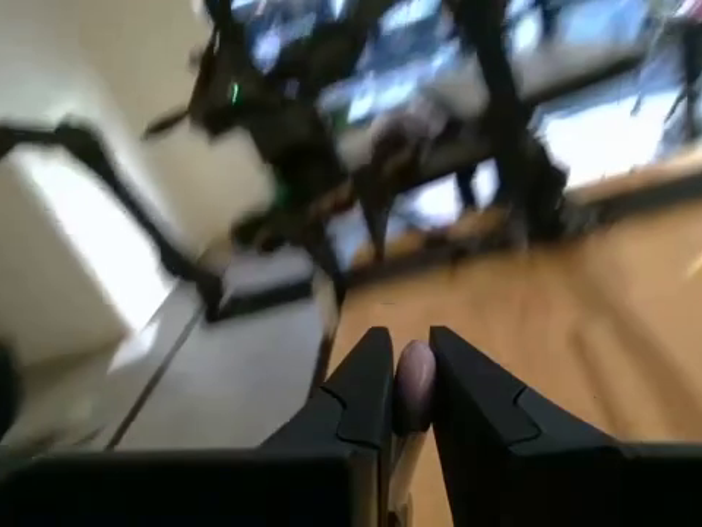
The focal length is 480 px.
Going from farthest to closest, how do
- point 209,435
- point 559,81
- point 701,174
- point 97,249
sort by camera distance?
1. point 97,249
2. point 209,435
3. point 559,81
4. point 701,174

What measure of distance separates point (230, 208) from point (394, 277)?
11.145 ft

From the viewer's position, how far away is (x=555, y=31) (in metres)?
1.449

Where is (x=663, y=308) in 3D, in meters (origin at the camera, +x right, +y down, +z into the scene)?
(0.366, 0.052, 0.537)

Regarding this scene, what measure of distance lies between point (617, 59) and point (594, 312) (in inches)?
28.18

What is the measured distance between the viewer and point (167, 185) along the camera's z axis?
12.738 feet

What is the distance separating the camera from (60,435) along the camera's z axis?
99.83 inches

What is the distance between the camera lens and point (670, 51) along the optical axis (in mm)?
2542

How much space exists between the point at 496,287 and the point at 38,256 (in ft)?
10.401

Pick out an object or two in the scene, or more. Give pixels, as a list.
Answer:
- wood-coloured length [398,483]

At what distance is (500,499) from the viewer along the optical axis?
59mm

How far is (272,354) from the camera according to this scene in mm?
2460

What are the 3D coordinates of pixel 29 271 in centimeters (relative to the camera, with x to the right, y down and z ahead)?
(-202.1, 5.1, 304.9)

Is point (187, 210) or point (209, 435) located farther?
point (187, 210)

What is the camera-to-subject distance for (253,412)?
2112mm

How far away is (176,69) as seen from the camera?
11.584ft

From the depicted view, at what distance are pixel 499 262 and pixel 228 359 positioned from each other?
2116 millimetres

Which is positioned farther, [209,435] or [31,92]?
[31,92]
